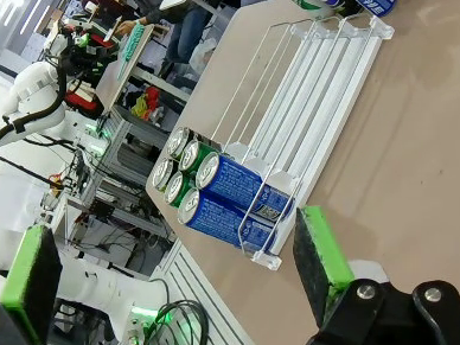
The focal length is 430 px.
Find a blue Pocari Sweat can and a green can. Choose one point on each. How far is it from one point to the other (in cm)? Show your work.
Blue Pocari Sweat can: pixel (202, 213), depth: about 53.4 cm
Green can: pixel (197, 149), depth: about 62.2 cm
Gap across the image: about 7.4 cm
Depth gap = 62.2 - 53.4 = 8.8 cm
Distance = sqrt(gap across the image^2 + depth gap^2) = sqrt(7.4^2 + 8.8^2) = 11.5 cm
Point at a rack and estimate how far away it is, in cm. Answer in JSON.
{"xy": [310, 65], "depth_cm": 72.0}
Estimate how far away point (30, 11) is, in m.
4.883
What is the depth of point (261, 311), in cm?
53.8
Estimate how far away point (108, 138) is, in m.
2.837
